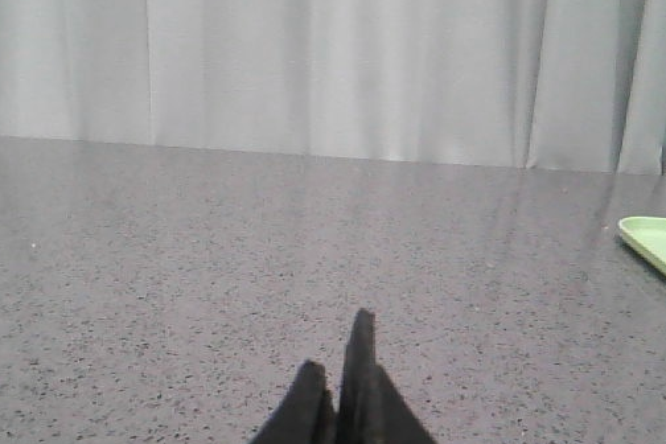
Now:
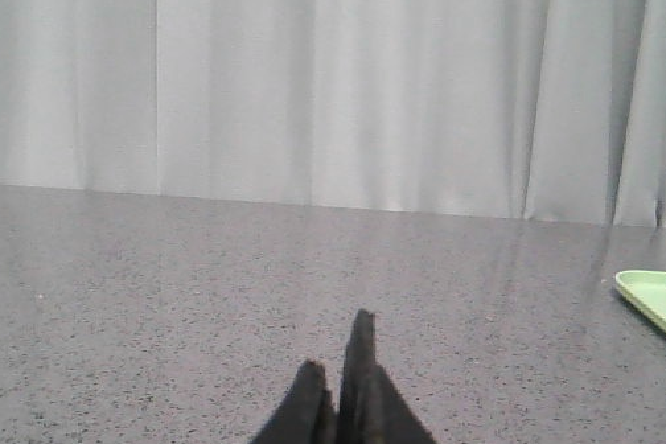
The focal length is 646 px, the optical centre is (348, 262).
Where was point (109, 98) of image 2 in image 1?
[99, 44]
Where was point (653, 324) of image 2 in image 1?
[656, 270]
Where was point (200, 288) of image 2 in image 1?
[196, 237]
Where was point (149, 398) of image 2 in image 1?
[146, 344]
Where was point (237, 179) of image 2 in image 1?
[233, 128]
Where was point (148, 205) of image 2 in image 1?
[143, 155]
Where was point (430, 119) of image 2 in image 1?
[431, 64]
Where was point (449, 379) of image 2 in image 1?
[450, 326]
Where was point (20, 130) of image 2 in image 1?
[9, 78]
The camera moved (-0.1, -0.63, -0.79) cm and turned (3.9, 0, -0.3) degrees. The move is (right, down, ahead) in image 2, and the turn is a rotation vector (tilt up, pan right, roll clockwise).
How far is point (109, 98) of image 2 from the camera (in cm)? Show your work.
Same point in image 1: (99, 44)
Lens distortion: small
Corrected for the turn = (99, 44) rotated by (-3.9, 0, 0.3) degrees = (105, 91)
Disparity in y = 91 − 98 = -7 px, too small to triangulate
Estimated depth ≈ 73.4 cm
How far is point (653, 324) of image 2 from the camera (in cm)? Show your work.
Same point in image 1: (656, 270)
Lens distortion: small
Corrected for the turn = (656, 270) rotated by (-3.9, 0, 0.3) degrees = (657, 316)
Disparity in y = 316 − 324 = -8 px, too small to triangulate
Estimated depth ≈ 47.5 cm
